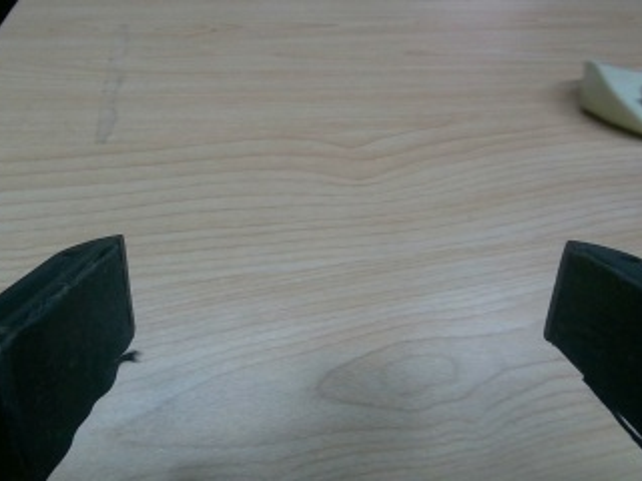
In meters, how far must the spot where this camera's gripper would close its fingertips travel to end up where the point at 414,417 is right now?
0.050

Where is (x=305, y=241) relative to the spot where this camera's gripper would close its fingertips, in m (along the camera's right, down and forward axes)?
(-0.010, -0.007, 0.056)

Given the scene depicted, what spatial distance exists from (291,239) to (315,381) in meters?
0.059

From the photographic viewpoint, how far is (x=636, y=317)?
0.073 metres

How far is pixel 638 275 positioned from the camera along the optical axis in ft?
0.249

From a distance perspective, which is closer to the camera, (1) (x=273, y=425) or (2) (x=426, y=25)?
(1) (x=273, y=425)

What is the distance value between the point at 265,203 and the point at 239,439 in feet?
0.318

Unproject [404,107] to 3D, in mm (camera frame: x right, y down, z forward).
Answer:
(47, -77, 253)

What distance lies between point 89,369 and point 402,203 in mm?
146

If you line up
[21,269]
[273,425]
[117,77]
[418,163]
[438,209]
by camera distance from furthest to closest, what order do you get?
[117,77] > [418,163] > [438,209] > [21,269] > [273,425]

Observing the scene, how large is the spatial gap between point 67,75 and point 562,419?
0.293 m

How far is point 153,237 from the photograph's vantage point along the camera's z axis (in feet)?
0.539

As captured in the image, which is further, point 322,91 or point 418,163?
point 322,91

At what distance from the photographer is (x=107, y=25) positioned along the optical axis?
30.8cm

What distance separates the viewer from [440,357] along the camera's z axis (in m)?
0.140

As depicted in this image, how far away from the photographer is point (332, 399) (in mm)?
126

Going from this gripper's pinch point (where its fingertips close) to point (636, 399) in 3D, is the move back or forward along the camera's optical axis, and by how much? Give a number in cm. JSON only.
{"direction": "back", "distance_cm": 4.0}

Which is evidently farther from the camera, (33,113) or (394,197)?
(33,113)

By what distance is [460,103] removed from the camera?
10.30 inches

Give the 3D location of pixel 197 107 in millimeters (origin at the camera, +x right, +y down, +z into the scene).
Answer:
(-68, -73, 234)

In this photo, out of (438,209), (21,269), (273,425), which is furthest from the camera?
(438,209)

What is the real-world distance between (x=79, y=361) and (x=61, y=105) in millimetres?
207

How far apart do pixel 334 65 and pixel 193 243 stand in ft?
0.586

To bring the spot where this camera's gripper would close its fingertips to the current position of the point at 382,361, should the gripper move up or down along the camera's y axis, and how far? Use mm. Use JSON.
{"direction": "down", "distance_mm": 30}

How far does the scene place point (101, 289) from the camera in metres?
0.075

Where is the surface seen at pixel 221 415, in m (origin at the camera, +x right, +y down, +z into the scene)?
(-0.028, 0.049, 0.120)

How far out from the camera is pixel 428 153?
22.1 centimetres
